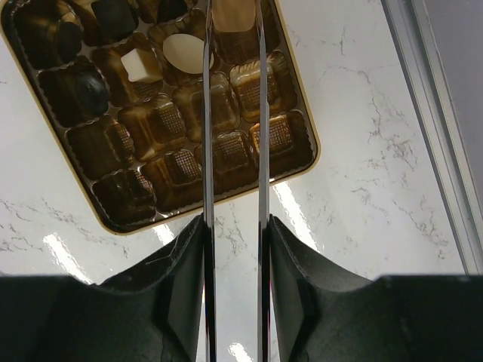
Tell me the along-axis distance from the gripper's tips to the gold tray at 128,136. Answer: approximately 8.9 cm
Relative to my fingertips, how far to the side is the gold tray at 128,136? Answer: left 8.1 cm
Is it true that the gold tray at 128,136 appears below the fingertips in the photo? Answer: no
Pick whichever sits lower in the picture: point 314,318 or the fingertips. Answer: point 314,318
